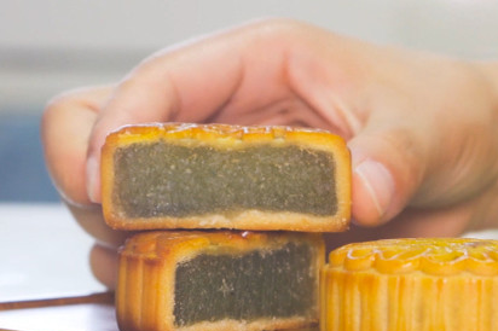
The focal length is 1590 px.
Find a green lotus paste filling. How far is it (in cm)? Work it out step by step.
Position in the image: (221, 180)
Edge pixels: (115, 178), (333, 180)
Apparent size = √((333 − 115)² + (180 − 178)²) = 218 px
Physical size ≈ 5.4 cm
Distance from the camera = focal length × physical size / apparent size = 1590 × 5.4 / 218 = 39.4 cm
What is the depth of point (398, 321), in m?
0.346
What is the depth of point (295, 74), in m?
0.517
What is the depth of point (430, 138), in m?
0.475
